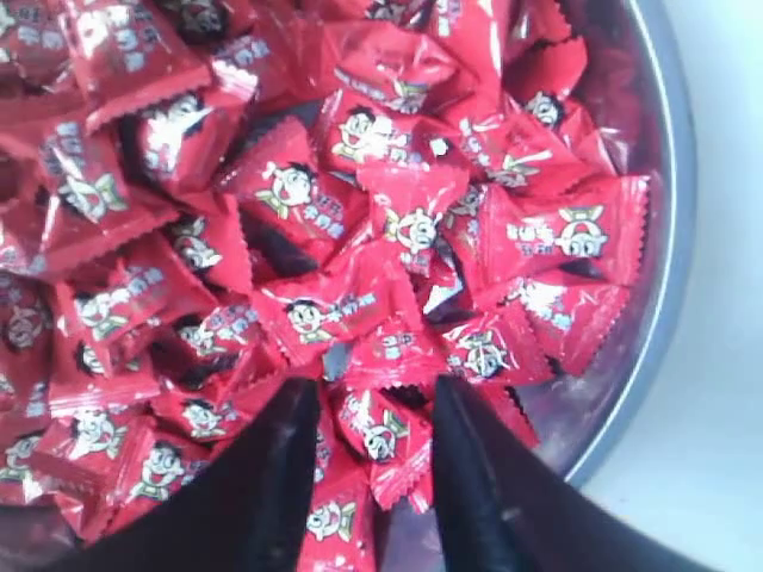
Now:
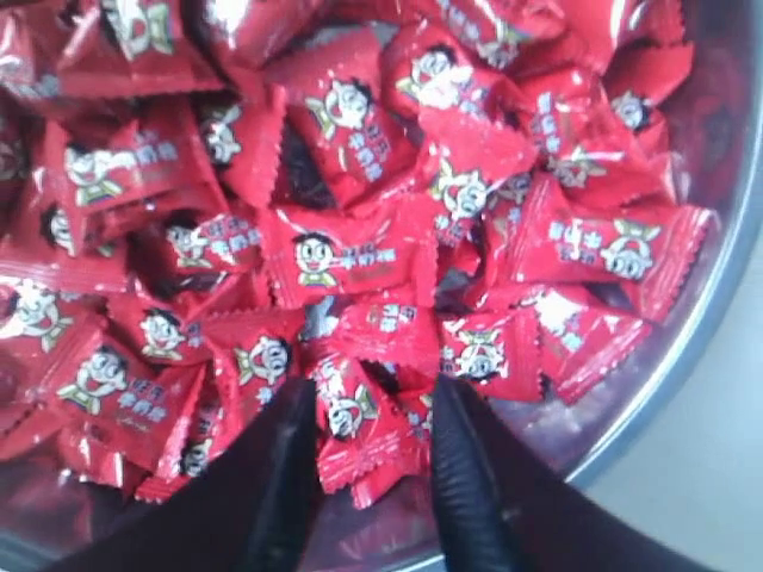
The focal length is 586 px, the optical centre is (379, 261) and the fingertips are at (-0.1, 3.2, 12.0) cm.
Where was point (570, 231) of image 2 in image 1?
[523, 230]
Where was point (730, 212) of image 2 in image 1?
[665, 166]
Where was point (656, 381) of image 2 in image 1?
[646, 338]
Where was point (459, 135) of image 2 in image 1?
[395, 184]
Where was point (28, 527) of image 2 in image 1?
out of view
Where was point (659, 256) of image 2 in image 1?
[611, 230]
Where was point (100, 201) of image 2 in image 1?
[113, 333]
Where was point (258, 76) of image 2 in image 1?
[206, 194]
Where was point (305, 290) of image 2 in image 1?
[309, 347]
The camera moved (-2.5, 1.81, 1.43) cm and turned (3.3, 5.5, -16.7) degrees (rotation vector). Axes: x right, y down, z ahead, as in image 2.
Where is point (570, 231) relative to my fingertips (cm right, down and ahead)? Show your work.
In image 1: (523, 230)
Lens distortion: small
Without the rotation = (523, 230) rotated by (-3.3, -5.5, 16.7) degrees = (463, 297)
Disparity in x = 463 - 570 = -107 px
Pixels from centre = 463 - 379 = 84 px
Depth = (focal length * move right - pixels from centre * move ahead) / disparity = (586 * (-2.5) - 84 * 1.43) / (-107) = (-1465 - 120.12) / (-107) = -1585.12 / (-107) = 14.8 cm
Right of the camera = (x - centre x) * depth / focal length = (570 - 379) * 14.8 / 586 = 4.8 cm
Down from the camera = (y - centre y) * depth / focal length = (231 - 261) * 14.8 / 586 = -0.8 cm
Offset = (right, down, depth) - fingertips = (4.8, -0.8, 14.8) - (-0.1, 3.2, 12.0) = (4.9, -4.0, 2.8) cm
If I closed now, would that point be between the fingertips? no
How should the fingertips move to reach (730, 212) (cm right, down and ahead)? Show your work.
In image 1: (665, 166)
Lens distortion: small
Without the rotation = (665, 166) rotated by (-3.3, -5.5, 16.7) degrees = (608, 277)
Disparity in x = 608 - 730 = -122 px
Pixels from centre = 608 - 379 = 229 px
Depth = (focal length * move right - pixels from centre * move ahead) / disparity = (586 * (-2.5) - 229 * 1.43) / (-122) = (-1465 - 327.47) / (-122) = -1792.47 / (-122) = 14.7 cm
Right of the camera = (x - centre x) * depth / focal length = (730 - 379) * 14.7 / 586 = 8.8 cm
Down from the camera = (y - centre y) * depth / focal length = (212 - 261) * 14.7 / 586 = -1.2 cm
Offset = (right, down, depth) - fingertips = (8.8, -1.2, 14.7) - (-0.1, 3.2, 12.0) = (8.9, -4.4, 2.7) cm
If I closed now, would that point be between the fingertips? no
